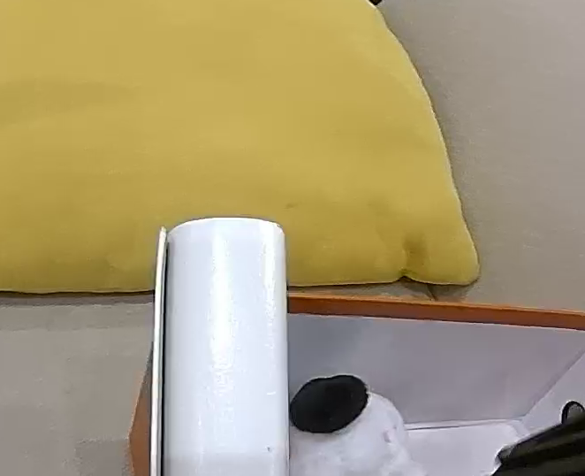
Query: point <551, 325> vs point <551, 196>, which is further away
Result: Point <551, 196>.
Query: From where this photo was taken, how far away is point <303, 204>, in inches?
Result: 17.7 in.
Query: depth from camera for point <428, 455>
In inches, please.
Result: 15.9 in.
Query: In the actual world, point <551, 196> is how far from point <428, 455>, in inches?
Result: 9.3 in.
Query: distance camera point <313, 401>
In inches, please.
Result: 11.5 in.
